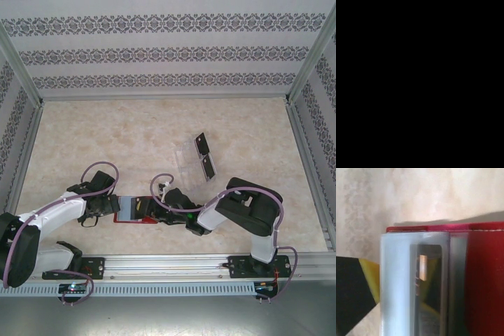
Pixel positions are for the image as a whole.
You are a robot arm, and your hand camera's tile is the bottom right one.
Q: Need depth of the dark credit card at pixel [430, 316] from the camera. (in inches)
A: Its depth is about 3.3 in.
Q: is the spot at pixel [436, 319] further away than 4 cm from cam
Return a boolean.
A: True
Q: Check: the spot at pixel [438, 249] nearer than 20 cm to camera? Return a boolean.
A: True
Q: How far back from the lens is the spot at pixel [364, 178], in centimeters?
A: 26.0 cm or so.
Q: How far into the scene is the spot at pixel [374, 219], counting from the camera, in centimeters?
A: About 22.7 cm from the camera.
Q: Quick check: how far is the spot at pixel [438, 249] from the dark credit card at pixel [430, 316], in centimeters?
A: It's about 2.6 cm.
